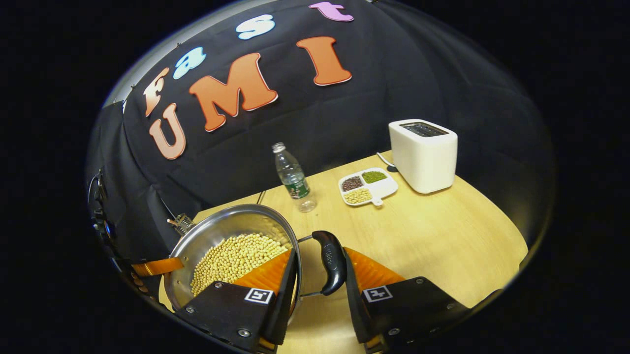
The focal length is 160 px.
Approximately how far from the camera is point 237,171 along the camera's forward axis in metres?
0.67

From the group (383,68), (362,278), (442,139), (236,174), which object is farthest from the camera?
(236,174)

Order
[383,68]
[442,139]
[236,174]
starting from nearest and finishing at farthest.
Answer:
1. [442,139]
2. [383,68]
3. [236,174]

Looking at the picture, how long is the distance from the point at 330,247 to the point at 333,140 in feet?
1.94

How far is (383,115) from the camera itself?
586mm

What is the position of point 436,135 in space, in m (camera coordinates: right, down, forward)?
(0.264, -0.113, 0.258)

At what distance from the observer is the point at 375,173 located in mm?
469

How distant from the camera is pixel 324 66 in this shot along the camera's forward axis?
47.1 centimetres

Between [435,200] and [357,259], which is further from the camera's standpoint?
[435,200]

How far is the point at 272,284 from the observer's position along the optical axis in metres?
0.08

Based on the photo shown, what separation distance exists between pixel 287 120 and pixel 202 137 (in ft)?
1.34

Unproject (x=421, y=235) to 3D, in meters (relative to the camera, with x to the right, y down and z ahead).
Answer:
(0.209, 0.124, 0.246)

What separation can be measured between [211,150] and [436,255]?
0.87 m

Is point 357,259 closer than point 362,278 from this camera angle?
No

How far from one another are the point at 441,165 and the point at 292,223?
41.6 centimetres

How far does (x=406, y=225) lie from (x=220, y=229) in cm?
36.7

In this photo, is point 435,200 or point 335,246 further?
point 435,200

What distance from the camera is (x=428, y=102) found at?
517mm

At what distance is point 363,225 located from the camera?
13.06 inches

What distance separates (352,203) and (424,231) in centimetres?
19.6

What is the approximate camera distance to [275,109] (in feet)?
1.82

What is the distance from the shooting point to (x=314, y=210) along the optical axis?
442mm

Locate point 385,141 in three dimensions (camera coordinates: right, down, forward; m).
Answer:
(0.315, -0.204, 0.652)
